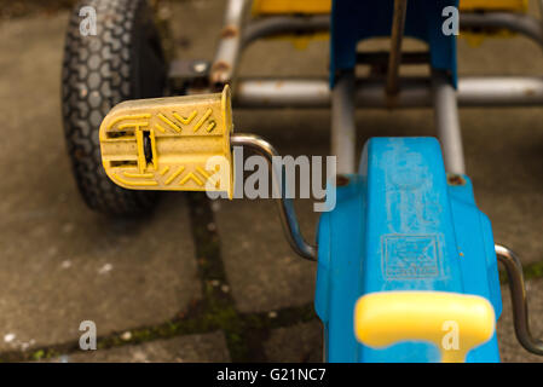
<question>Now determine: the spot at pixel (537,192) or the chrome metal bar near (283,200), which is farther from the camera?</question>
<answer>spot at pixel (537,192)</answer>
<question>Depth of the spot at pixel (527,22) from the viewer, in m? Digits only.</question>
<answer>1.02</answer>
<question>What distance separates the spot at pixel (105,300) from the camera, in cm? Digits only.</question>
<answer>91</answer>
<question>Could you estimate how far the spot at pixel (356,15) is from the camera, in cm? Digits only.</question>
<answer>86</answer>
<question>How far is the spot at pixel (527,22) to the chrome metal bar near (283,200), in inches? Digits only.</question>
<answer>18</answer>
